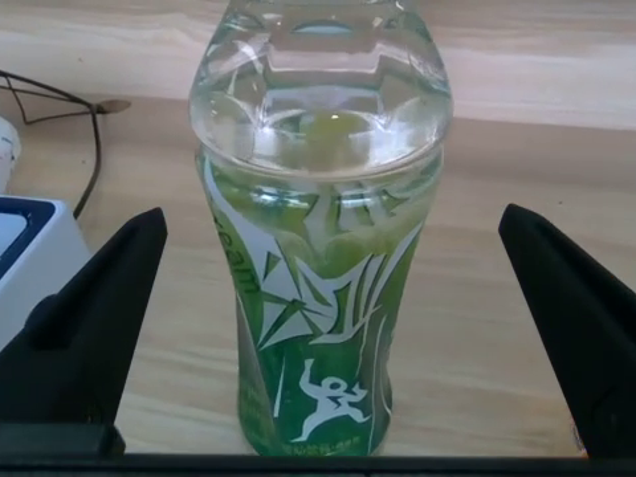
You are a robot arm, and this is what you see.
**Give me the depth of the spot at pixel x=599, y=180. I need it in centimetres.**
Around 41.2 cm.

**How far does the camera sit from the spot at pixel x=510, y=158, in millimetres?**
Around 442 mm.

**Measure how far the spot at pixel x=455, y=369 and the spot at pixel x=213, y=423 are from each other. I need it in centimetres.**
Around 14.1 cm.

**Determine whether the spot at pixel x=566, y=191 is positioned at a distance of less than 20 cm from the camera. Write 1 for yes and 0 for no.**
0

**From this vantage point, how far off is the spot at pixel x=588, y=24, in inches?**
Around 16.0 in.

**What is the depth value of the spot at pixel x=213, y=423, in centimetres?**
Around 22.9 cm.

